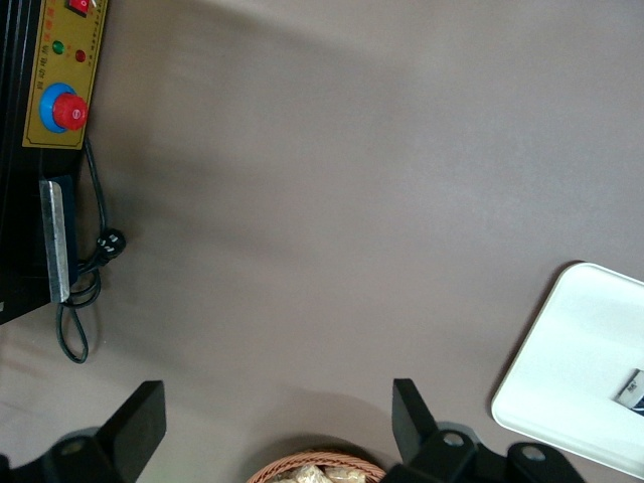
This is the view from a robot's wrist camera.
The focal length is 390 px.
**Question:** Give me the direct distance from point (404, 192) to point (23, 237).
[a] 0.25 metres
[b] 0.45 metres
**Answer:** [b] 0.45 metres

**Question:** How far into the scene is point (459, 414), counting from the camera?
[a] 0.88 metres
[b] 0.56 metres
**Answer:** [b] 0.56 metres

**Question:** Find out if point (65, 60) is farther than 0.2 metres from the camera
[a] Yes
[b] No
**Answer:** [a] Yes

